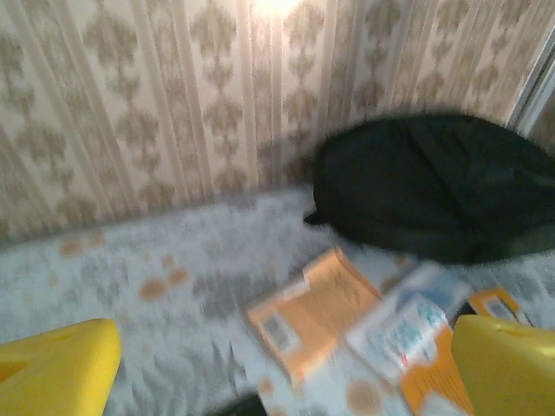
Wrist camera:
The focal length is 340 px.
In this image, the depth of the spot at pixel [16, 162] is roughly 20.4 in.
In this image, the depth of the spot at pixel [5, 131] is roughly 19.1 in.
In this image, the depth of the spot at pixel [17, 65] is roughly 17.4 in.
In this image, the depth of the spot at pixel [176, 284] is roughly 20.1 in.
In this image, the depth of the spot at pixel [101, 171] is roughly 22.5 in.
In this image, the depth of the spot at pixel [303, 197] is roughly 26.3 in.
